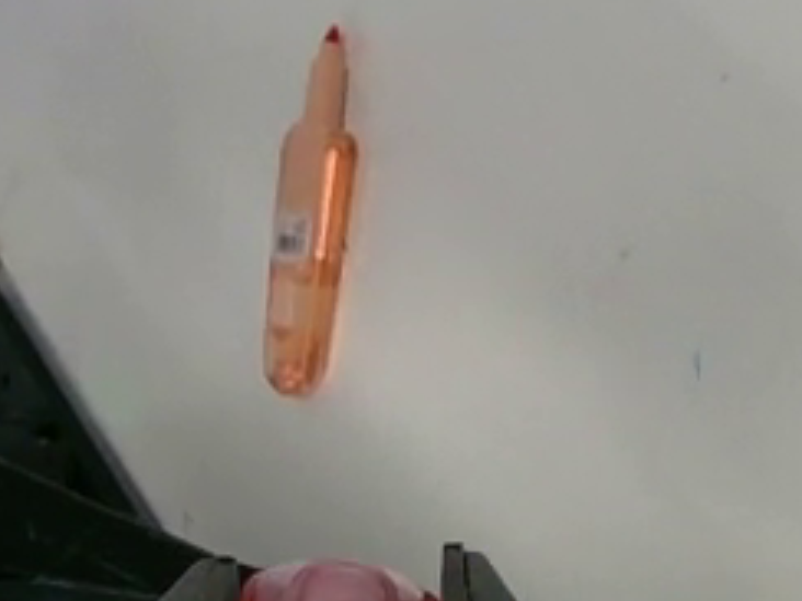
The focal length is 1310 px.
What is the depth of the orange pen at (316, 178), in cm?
41.5
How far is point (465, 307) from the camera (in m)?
0.375
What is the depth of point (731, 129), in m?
0.315
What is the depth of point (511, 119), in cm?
36.5
